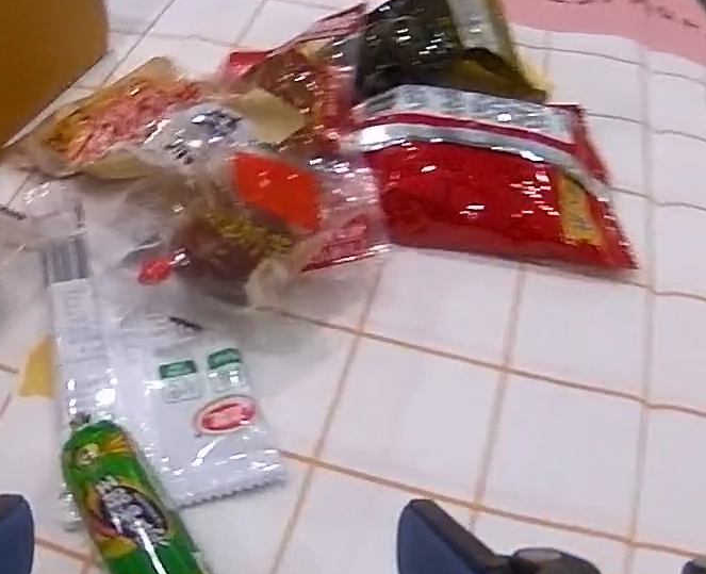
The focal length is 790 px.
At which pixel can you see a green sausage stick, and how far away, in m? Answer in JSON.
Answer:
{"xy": [162, 564], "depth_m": 0.155}

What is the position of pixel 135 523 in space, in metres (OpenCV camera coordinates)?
(-0.045, 0.050, 0.160)

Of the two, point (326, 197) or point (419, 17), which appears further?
point (419, 17)

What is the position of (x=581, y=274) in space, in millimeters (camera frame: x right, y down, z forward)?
(83, -5, 281)

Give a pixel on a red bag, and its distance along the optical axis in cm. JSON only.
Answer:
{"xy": [497, 181], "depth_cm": 27.5}

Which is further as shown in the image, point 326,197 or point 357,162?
point 357,162

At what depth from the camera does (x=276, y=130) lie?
0.914 feet

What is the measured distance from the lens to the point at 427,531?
0.120 meters

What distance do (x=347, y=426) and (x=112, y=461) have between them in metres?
0.084

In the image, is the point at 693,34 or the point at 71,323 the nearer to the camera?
the point at 71,323

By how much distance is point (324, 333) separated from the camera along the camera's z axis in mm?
258

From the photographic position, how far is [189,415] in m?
0.226

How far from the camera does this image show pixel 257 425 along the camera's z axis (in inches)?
8.96

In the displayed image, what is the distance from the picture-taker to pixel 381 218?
25.3cm

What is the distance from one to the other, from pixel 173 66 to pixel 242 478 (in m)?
0.200

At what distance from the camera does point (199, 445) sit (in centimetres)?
22.2

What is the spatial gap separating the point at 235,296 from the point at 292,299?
0.131 feet

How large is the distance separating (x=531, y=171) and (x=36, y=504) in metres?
0.199

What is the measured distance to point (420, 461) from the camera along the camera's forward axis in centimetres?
22.9
